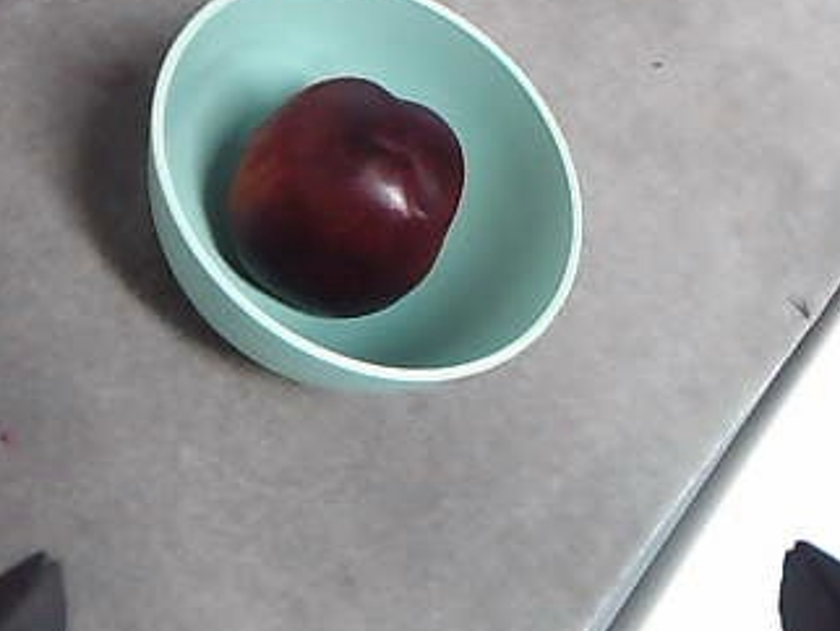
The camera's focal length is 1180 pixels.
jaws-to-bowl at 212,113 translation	Left by 0.061 metres, then up by 0.002 metres, then forward by 0.226 metres
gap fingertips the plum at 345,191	0.187 metres
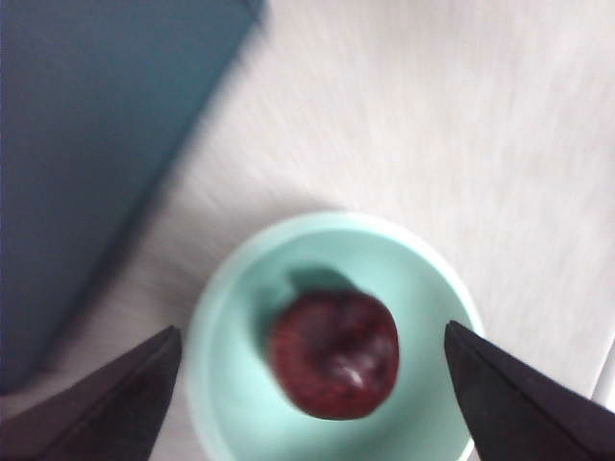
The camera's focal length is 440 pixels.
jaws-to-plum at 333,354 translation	Right by 0.007 metres, then down by 0.039 metres, then forward by 0.044 metres
